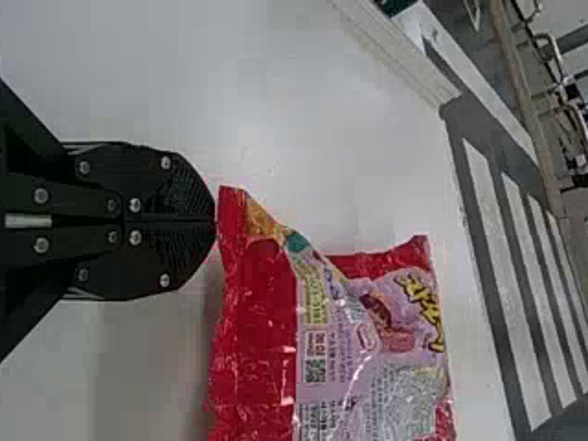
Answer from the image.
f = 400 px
Input: How far does the camera sit from pixel (289, 87)? A rough figure will do.
Output: approximately 36 cm
Input: Looking at this photo, what's the depth of pixel (146, 113)? A rough figure will do.
Output: approximately 26 cm
Input: Kindly provide the distance between pixel (146, 113) and pixel (311, 215). A rough figure will do.
Output: approximately 15 cm
Input: Camera-to-pixel (311, 215) range? A rough figure will do.
Output: approximately 34 cm
